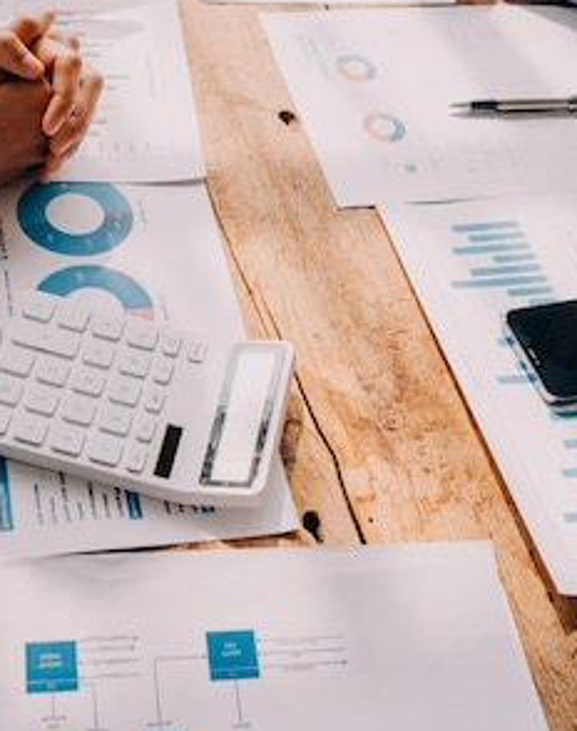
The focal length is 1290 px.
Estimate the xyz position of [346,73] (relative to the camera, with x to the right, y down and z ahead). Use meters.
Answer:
(0.05, -0.25, 1.09)

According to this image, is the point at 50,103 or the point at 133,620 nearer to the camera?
the point at 133,620

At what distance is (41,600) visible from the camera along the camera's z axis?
712 mm

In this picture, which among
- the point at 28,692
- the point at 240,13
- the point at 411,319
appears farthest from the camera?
the point at 240,13

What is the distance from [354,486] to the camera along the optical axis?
2.68ft

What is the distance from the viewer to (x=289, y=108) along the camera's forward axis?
41.3 inches

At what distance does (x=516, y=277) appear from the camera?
3.15 feet

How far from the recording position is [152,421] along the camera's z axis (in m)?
0.80

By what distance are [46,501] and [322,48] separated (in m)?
0.52

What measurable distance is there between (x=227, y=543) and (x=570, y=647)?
8.3 inches

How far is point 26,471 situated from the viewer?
0.77m

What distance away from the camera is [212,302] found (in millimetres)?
889

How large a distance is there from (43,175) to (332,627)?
41cm

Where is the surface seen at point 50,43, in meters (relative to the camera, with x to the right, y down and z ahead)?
(-0.18, -0.25, 0.98)

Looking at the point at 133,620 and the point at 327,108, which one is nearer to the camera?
the point at 133,620

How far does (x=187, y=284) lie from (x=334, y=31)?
1.14ft

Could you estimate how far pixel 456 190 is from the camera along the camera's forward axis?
1.01 m

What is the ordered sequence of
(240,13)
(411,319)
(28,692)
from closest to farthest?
1. (28,692)
2. (411,319)
3. (240,13)

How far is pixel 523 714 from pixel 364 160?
1.52 ft

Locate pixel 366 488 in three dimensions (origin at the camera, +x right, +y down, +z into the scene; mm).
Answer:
(49, 77, 818)

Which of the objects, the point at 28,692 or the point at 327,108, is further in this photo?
the point at 327,108

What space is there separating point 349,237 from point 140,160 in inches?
6.7

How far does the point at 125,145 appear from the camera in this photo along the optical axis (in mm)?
981
